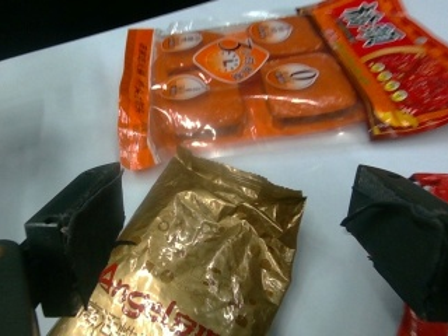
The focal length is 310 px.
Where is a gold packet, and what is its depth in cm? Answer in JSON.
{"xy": [193, 280], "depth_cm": 14.0}
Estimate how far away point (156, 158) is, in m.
0.203
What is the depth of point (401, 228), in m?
0.074
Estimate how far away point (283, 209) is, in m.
0.153
